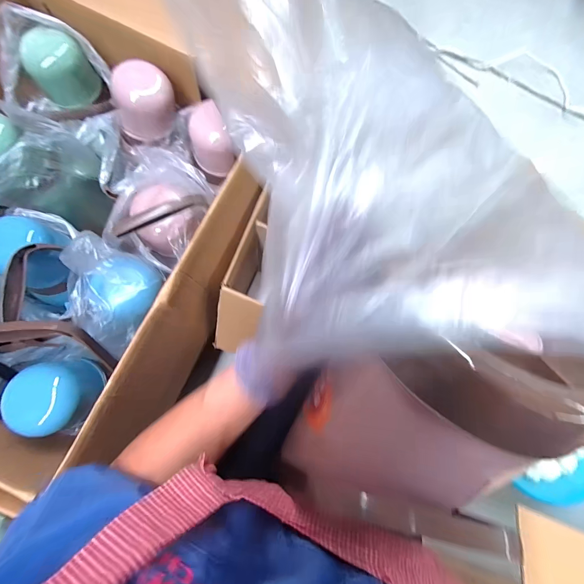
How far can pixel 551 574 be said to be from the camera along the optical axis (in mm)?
410

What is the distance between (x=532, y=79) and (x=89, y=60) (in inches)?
59.53

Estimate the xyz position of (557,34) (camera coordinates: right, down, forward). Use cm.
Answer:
(113.8, -110.2, 125.4)

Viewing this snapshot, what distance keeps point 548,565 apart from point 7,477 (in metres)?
0.757

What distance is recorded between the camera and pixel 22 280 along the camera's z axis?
1.378ft

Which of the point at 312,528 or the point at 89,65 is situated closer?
the point at 312,528

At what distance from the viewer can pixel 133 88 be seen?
1.636 ft

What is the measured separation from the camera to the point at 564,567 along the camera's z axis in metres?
0.403

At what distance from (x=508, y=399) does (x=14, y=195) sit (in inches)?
28.67

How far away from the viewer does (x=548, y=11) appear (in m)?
1.229

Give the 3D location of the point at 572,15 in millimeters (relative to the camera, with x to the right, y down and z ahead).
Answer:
(1182, -1165, 1232)

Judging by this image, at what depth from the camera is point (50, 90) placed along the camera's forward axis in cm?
53.1

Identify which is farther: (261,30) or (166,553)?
(261,30)

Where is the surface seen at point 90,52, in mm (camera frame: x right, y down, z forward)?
(-361, -428, 524)

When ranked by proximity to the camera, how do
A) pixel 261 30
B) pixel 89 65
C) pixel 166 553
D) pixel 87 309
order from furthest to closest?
pixel 89 65 → pixel 87 309 → pixel 261 30 → pixel 166 553

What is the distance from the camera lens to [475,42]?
1215 millimetres

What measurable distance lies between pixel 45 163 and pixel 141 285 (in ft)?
1.036

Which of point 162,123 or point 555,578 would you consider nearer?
point 555,578

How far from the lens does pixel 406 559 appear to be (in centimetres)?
20.9

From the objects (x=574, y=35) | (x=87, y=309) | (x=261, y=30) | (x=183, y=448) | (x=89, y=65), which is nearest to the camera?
(x=261, y=30)

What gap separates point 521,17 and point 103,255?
1.847 m

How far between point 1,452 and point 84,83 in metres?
0.624

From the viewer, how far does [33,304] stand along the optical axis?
52.9 cm
